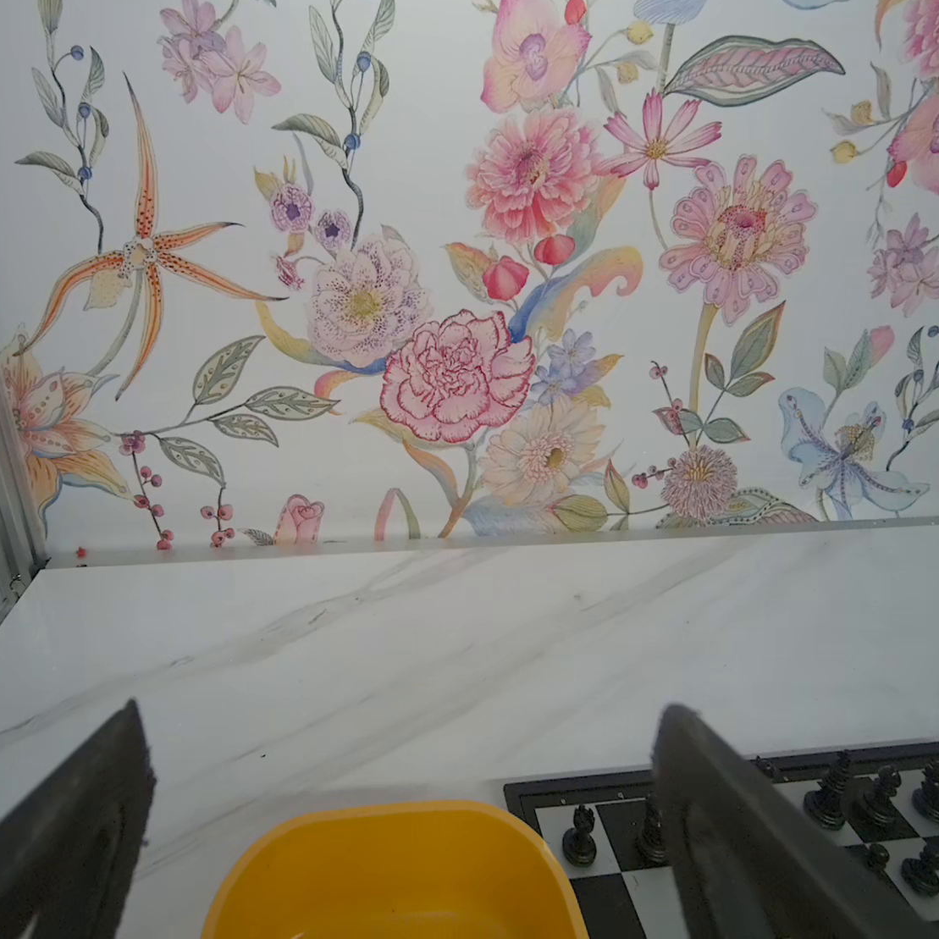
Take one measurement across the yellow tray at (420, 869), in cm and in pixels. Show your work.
Real size ≈ 15.2 cm
Edge pixels: (232, 869), (561, 869)
Size in pixels = 561 − 232 = 329 px
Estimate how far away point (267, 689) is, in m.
0.43
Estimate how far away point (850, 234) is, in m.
0.57
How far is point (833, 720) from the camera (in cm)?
41.3
